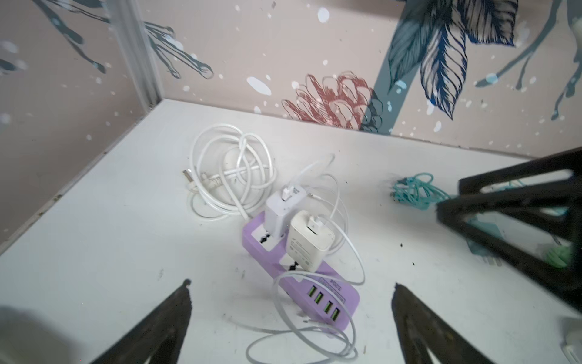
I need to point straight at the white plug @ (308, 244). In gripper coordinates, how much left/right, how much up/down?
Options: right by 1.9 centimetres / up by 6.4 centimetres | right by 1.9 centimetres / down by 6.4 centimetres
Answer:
right by 1.9 centimetres / down by 6.4 centimetres
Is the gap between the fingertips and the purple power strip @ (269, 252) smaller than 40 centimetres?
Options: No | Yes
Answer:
Yes
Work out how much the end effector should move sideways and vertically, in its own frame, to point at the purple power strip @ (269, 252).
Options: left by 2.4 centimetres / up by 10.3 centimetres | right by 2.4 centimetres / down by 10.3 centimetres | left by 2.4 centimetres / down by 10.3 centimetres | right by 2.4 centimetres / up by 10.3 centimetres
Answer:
left by 2.4 centimetres / down by 10.3 centimetres
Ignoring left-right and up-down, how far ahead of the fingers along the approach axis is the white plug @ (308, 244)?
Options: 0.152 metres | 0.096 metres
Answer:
0.096 metres
